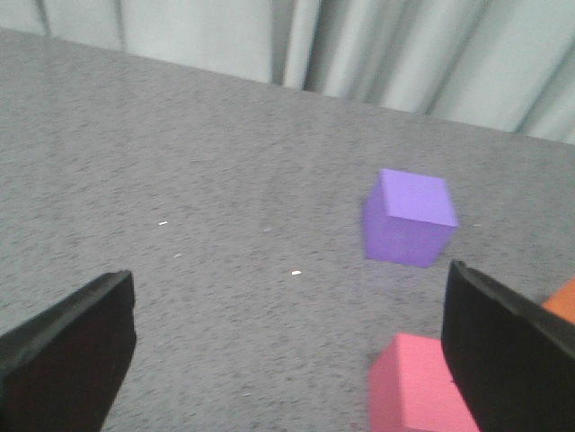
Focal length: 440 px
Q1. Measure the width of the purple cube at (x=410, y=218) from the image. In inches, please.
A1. Maybe 3.5 in.

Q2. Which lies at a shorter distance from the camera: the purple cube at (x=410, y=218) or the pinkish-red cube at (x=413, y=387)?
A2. The pinkish-red cube is closest.

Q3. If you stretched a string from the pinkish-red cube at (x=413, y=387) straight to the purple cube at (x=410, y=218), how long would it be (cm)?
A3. Straight line: 14.2 cm.

